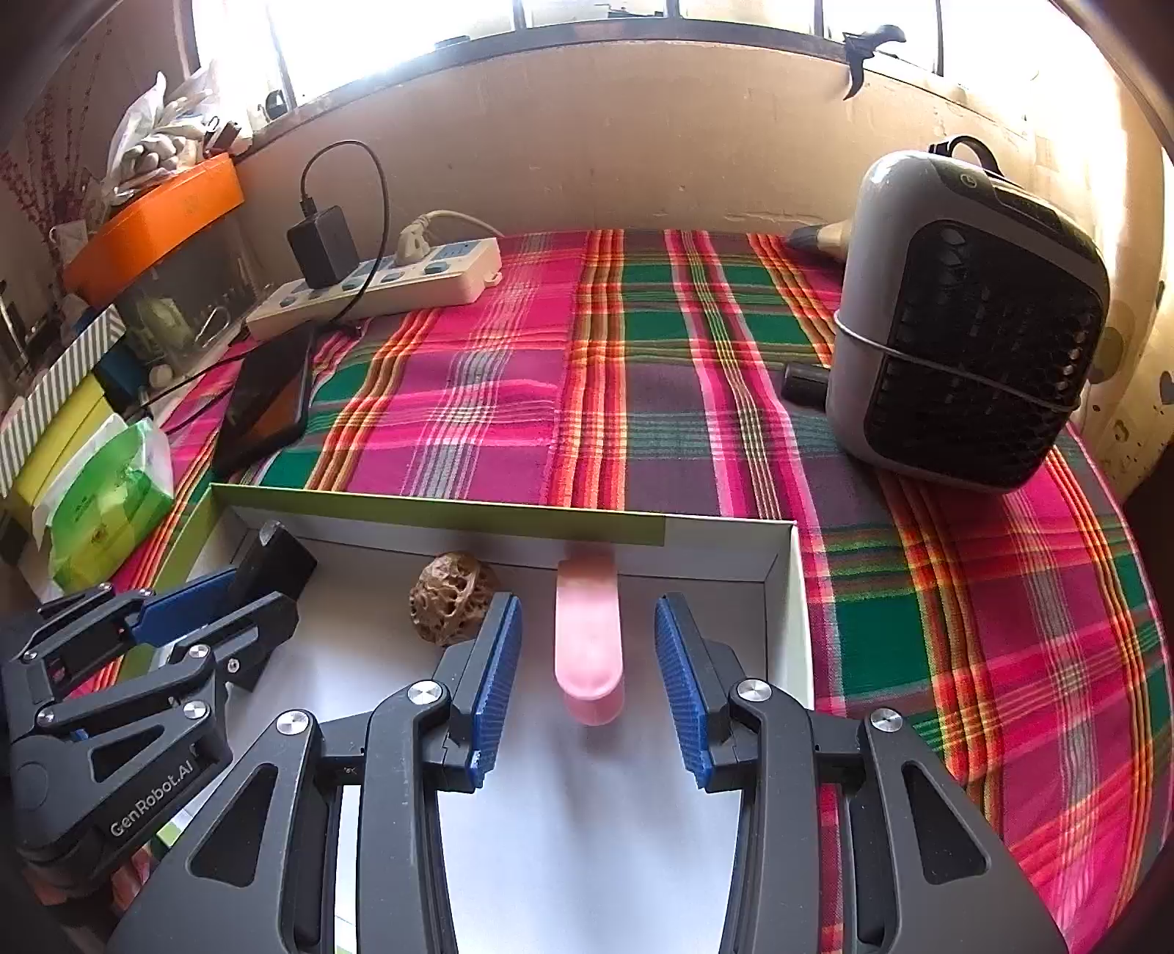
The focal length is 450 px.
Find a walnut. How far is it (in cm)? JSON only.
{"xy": [450, 599], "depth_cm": 12.5}
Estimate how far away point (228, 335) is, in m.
0.379
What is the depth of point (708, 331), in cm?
24.7
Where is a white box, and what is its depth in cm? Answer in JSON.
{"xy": [778, 617], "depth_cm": 11.9}
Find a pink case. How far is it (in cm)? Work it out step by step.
Location: (588, 639)
Edges: (554, 636), (621, 633)
Size in the image = √((621 − 554)² + (636 − 633)²) = 67 px
Actual size ≈ 1.8 cm
Depth = focal length × actual size ÷ size in the image = 450 × 1.8 ÷ 67 = 12.1 cm
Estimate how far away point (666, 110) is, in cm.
29.5
